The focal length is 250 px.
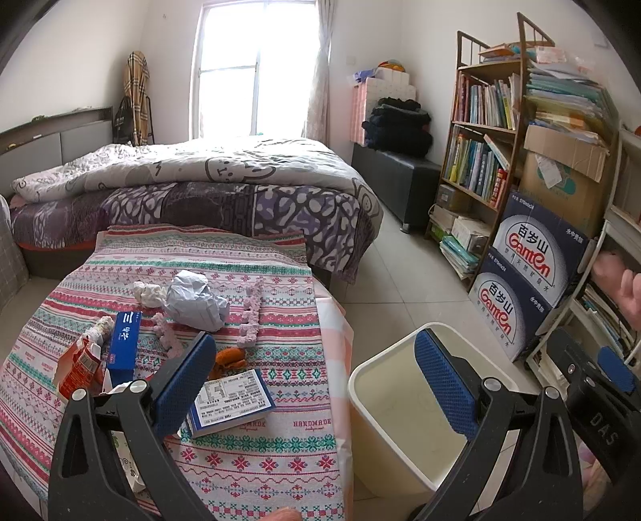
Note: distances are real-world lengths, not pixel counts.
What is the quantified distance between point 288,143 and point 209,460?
5.182ft

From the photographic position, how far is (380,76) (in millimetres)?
1648

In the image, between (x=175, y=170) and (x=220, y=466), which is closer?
(x=220, y=466)

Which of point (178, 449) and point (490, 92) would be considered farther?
point (490, 92)

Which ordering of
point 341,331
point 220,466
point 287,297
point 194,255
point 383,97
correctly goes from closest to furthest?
point 220,466
point 341,331
point 287,297
point 194,255
point 383,97

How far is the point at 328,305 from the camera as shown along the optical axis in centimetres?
40.2

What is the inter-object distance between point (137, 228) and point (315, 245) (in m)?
0.51

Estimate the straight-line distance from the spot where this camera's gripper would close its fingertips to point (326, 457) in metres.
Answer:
0.17

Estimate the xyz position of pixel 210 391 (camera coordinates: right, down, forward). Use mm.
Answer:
(-117, 141, 233)

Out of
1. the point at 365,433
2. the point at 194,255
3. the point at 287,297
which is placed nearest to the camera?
the point at 365,433

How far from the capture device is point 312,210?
0.60m

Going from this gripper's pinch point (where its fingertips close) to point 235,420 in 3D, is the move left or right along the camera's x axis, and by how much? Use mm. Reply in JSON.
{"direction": "left", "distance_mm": 83}

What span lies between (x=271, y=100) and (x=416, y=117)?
1.53m

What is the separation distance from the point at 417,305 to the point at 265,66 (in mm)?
2640

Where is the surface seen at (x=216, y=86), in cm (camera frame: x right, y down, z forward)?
(-108.0, -194.7, 200.7)

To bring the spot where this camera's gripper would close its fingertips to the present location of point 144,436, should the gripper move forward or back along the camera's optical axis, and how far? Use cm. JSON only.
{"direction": "back", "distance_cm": 9.1}

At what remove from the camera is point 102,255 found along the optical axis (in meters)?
0.44

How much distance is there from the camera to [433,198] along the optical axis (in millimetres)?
1185

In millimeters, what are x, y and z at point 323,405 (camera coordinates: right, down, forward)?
(10, 160, 252)

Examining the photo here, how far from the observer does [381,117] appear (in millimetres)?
1542

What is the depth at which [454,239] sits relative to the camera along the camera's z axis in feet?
3.22

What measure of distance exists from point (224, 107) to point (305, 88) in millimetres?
901

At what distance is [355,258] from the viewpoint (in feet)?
2.17

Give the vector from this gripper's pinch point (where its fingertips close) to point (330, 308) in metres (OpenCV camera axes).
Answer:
(0.025, 0.035, 0.268)

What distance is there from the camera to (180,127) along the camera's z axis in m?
2.13

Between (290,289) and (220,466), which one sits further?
(290,289)

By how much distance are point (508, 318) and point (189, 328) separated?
899mm
